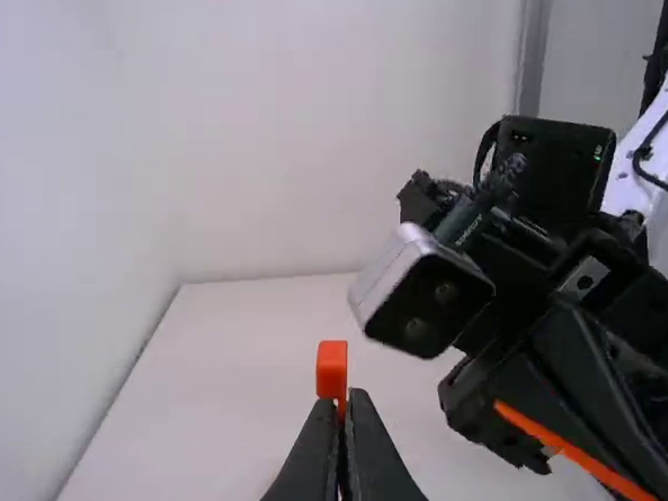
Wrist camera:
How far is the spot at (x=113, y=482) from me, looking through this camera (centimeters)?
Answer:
57.1 cm or so.
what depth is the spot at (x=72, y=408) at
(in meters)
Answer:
Roughly 0.624 m.
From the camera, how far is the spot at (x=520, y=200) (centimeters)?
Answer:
It's roughly 23.9 cm from the lens.
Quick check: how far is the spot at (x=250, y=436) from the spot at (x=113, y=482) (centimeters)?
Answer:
About 18.2 cm apart.
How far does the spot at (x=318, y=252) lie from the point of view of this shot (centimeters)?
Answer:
Looks like 105.1 cm.
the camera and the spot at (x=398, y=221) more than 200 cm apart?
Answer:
no
